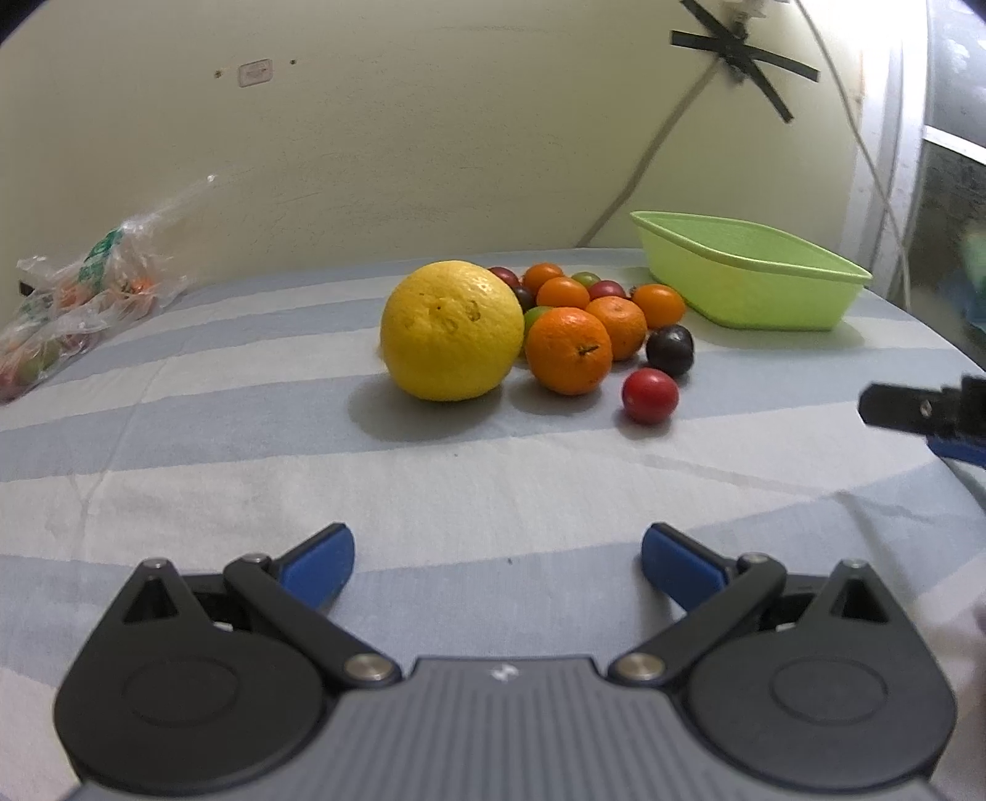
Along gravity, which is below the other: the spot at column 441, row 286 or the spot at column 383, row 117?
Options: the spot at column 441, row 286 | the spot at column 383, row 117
the spot at column 441, row 286
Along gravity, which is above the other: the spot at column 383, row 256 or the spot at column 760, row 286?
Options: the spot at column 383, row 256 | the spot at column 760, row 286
the spot at column 760, row 286
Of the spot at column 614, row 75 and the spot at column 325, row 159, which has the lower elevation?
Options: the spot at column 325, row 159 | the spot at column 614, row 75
the spot at column 325, row 159
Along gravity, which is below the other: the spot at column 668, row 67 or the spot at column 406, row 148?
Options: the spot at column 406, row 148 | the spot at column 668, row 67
the spot at column 406, row 148
